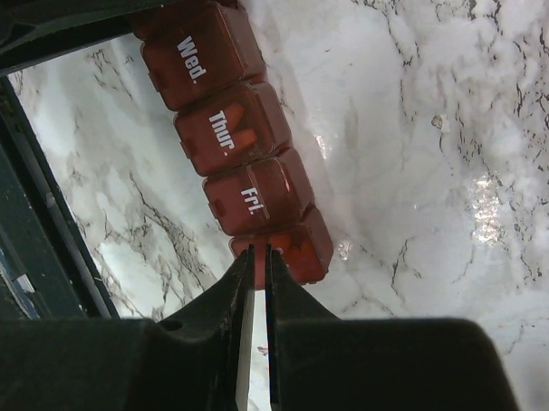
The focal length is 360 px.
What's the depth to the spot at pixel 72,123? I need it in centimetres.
19.6
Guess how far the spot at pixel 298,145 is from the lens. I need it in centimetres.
15.4
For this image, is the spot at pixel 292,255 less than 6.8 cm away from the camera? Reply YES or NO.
NO
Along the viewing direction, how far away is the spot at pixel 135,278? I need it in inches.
8.9
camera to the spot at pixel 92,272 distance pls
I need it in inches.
9.5
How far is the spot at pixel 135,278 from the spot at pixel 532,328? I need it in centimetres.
21.3
